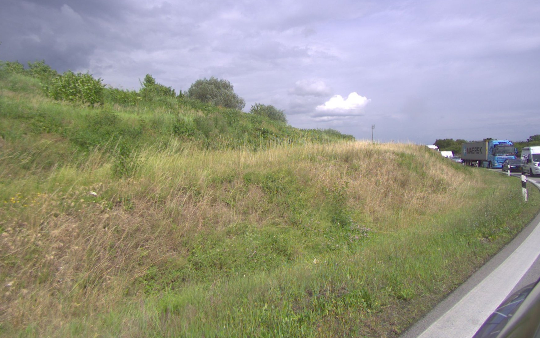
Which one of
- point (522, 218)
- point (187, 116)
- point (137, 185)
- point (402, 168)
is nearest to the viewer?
point (137, 185)

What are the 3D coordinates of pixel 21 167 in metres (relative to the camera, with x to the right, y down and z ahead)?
(-6.85, -0.03, 8.18)

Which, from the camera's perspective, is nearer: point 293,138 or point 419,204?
point 419,204

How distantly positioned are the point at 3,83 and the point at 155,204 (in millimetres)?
15638

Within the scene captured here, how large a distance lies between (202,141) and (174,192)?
814 cm

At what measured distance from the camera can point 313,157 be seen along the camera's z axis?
12240mm

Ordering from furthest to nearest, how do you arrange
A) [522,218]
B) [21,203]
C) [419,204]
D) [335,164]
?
[335,164]
[419,204]
[522,218]
[21,203]

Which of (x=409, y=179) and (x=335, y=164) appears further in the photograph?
(x=409, y=179)

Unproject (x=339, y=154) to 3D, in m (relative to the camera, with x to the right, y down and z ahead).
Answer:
(3.09, -0.65, 13.82)

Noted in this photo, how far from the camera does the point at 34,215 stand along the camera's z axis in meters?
4.13

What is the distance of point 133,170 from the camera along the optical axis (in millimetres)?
6437

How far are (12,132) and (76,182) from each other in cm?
502

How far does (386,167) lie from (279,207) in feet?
27.5

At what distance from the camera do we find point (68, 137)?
10.0 meters

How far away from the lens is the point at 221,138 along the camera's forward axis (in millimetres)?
15172

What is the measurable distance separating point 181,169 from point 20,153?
16.1 ft

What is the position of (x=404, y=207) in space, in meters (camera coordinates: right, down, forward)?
(4.55, 1.23, 10.55)

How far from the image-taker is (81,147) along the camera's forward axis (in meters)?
10.1

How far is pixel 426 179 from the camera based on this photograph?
15.3 meters

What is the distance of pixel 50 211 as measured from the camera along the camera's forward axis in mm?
4503

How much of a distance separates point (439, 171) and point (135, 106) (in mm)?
18963

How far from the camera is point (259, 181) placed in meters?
7.99

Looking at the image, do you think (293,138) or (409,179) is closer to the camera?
(409,179)
